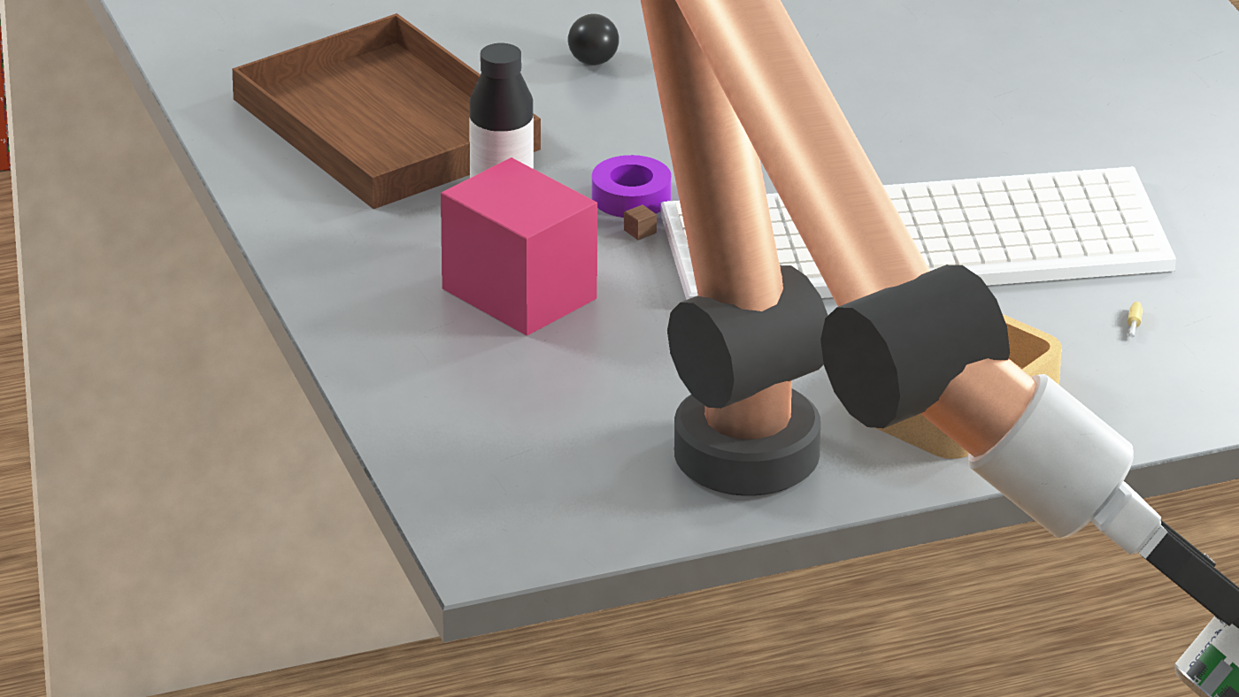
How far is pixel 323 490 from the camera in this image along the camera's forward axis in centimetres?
483.1

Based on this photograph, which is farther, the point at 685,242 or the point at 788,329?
the point at 685,242

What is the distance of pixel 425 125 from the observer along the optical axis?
3.95 metres

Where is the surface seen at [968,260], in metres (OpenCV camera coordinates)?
(0.253, -0.064, 3.764)

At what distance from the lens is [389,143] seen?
392.4 cm

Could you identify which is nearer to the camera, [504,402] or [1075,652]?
[504,402]

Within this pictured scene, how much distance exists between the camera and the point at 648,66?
4030mm

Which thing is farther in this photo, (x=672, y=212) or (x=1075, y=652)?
(x=1075, y=652)

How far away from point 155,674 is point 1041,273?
4.534 feet

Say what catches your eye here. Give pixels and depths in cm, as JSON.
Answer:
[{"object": "box", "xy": [519, 246], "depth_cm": 367.1}, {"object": "block", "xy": [640, 222], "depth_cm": 380.8}]

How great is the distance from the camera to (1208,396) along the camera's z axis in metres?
3.65

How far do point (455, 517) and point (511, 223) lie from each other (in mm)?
260

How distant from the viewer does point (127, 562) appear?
4797mm

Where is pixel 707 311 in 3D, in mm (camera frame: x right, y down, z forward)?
(59, -25, 3482)

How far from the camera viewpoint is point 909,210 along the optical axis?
3826mm

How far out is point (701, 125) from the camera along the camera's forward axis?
345.3 centimetres

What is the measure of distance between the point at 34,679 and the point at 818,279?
55.13 inches

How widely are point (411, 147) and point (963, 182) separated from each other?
0.42 metres
